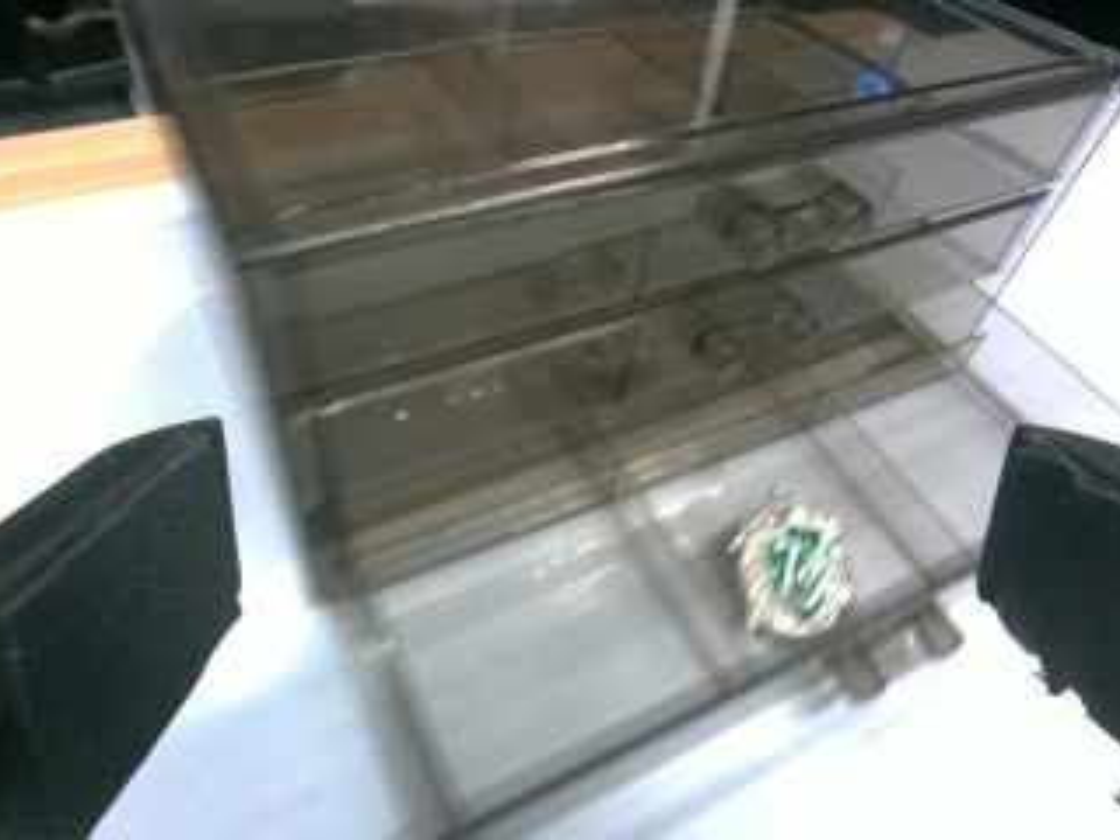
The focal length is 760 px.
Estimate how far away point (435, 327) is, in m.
0.143
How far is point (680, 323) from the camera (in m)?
0.179
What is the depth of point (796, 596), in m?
0.196
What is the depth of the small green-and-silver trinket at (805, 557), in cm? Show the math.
Real size: about 3.1 cm
Edges: (738, 574), (846, 548)
Size in the image = sqrt((846 - 738)^2 + (574 - 548)^2) = 111 px
Depth = focal length * real size / size in the image = 760 * 3.1 / 111 = 21.2 cm
